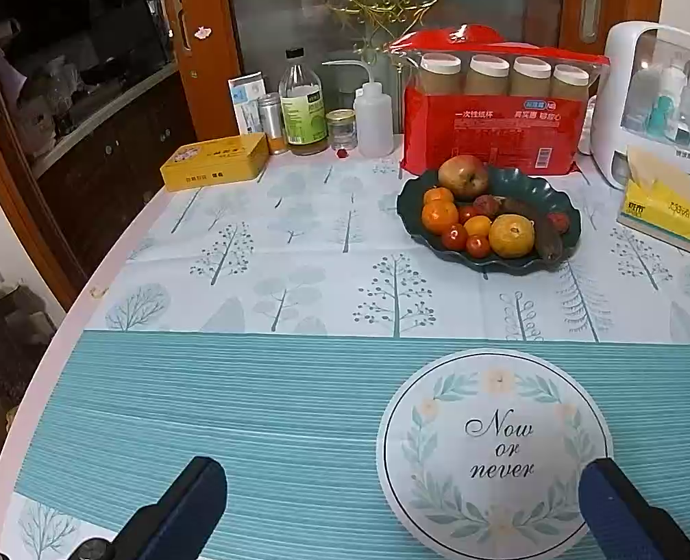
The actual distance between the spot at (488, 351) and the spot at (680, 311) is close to 10.5 inches.
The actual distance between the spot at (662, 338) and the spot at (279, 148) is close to 27.4 inches.
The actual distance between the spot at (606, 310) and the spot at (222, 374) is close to 16.6 inches.
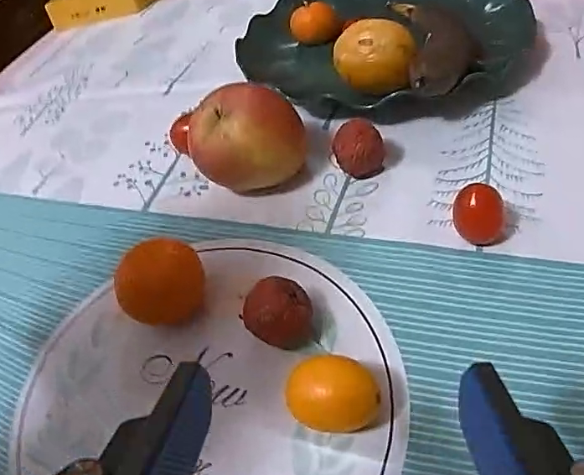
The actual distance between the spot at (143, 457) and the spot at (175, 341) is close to 6.8 inches.
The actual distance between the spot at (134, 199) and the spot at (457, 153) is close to 8.5 inches.
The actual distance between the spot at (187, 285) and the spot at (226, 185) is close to 3.0 inches.
